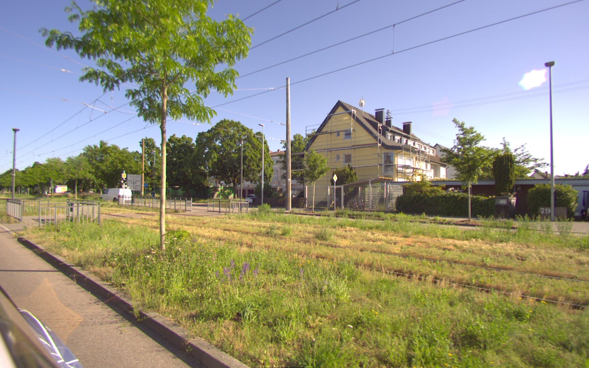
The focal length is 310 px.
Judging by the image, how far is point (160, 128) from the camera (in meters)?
5.50

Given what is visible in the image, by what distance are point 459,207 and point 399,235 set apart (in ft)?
43.5

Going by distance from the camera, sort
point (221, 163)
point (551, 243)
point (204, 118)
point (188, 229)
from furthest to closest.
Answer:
point (221, 163)
point (188, 229)
point (551, 243)
point (204, 118)

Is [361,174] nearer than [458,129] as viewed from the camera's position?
No

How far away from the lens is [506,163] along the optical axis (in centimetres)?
2190

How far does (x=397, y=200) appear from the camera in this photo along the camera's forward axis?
2294 cm

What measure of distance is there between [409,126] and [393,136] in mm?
12459

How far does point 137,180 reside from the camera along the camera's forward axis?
49.7m

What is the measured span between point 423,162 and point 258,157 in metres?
23.0

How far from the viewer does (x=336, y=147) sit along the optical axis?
1390 inches

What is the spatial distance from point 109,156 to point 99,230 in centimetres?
5144

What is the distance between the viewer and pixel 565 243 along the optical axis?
7.90 metres

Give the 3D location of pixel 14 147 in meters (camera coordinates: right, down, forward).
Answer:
(-14.88, -1.86, 16.53)

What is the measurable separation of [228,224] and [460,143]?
13139mm

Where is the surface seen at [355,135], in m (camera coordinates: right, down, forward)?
(7.23, -5.08, 33.74)

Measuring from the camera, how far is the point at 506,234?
8.69 meters

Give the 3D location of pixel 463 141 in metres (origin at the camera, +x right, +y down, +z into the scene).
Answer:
(9.38, -2.18, 16.56)

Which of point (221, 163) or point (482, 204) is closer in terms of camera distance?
point (482, 204)

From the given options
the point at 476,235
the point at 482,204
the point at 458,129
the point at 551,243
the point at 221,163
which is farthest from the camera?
the point at 221,163

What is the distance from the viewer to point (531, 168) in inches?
1277

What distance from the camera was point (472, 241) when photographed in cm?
805

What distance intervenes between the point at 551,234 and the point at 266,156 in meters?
41.5
